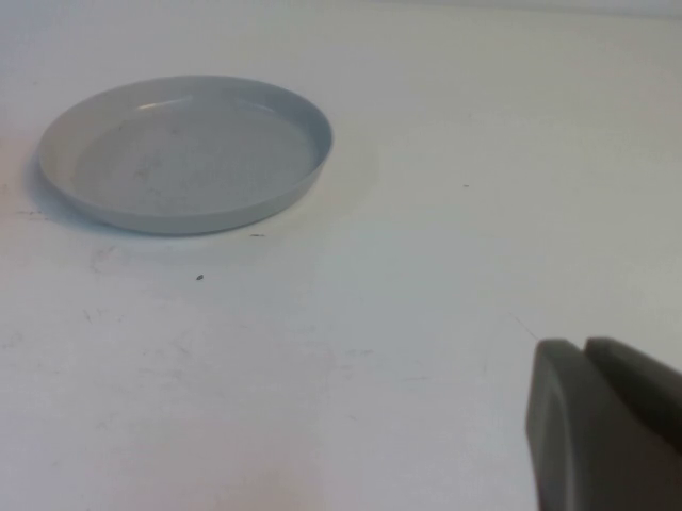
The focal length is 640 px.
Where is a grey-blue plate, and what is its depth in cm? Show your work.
Location: (310, 160)
Opposite edges: (36, 155), (327, 155)
Size in the image = 327 - 36 = 291 px
True size ~ 16.3 cm
Depth = focal length * true size / size in the image = 640 * 16.3 / 291 = 35.8 cm
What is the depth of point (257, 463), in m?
0.237
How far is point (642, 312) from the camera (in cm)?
30.7
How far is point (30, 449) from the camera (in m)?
0.238
